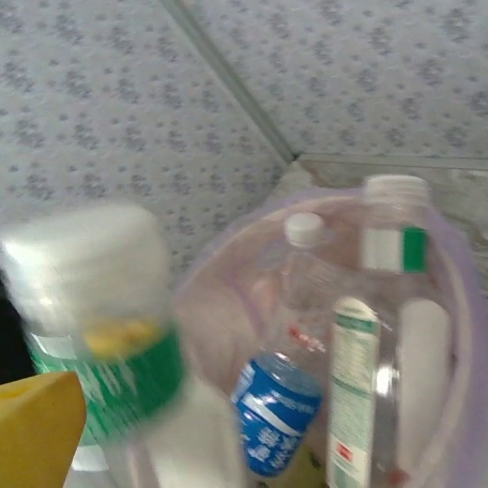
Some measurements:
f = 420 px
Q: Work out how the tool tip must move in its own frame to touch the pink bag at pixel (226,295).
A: 5.5 cm left; 15.5 cm down; 26.7 cm forward
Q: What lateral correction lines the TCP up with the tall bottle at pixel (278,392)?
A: 0.4 cm left
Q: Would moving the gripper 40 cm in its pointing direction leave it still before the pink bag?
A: No
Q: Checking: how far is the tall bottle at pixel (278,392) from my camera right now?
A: About 30.5 cm
